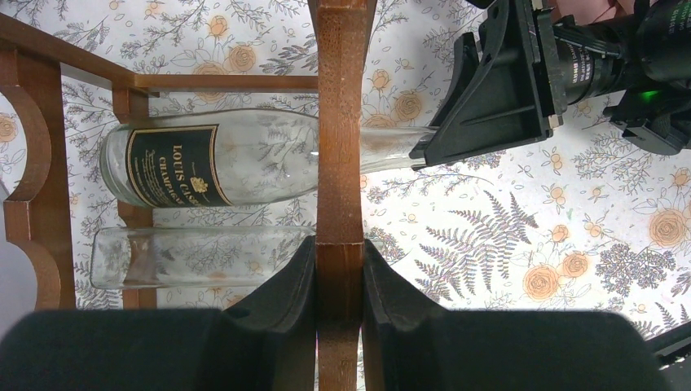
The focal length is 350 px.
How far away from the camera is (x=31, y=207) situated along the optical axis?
0.21 m

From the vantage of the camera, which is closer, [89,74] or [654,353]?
[89,74]

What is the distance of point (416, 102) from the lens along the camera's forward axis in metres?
0.36

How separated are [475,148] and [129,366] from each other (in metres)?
0.25

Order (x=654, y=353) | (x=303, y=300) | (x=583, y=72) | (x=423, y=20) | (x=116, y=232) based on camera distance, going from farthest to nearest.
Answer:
(x=654, y=353)
(x=423, y=20)
(x=116, y=232)
(x=583, y=72)
(x=303, y=300)

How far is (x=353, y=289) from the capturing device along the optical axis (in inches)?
4.47

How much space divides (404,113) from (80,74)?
27.9 centimetres

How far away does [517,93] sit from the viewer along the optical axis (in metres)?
0.24

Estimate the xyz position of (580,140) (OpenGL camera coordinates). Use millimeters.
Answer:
(245, 62, -365)

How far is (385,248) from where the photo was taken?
375mm

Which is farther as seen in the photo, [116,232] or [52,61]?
[116,232]

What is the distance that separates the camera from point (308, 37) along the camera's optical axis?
13.94 inches

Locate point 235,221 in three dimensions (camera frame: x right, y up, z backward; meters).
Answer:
(-0.119, -0.023, -0.370)

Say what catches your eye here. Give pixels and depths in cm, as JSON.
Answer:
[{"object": "black label", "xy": [175, 166], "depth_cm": 25.1}]

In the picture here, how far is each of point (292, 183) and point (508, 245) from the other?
0.825 ft

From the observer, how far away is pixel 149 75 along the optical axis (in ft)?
1.05

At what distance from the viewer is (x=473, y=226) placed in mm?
373
